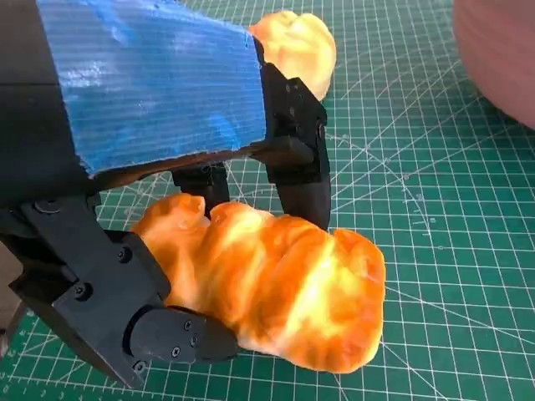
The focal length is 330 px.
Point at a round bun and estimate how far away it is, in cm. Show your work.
Position in the image: (295, 47)
Edges: (263, 16), (333, 72)
Apparent size = sqrt((333 - 263)^2 + (72 - 16)^2) = 90 px
True size ≈ 6.1 cm
Depth = focal length * true size / apparent size = 330 * 6.1 / 90 = 22.4 cm
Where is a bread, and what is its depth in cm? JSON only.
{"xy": [284, 287], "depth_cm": 10.7}
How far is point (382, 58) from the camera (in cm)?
26.0
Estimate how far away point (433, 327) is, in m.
0.15
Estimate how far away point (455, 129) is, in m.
0.21
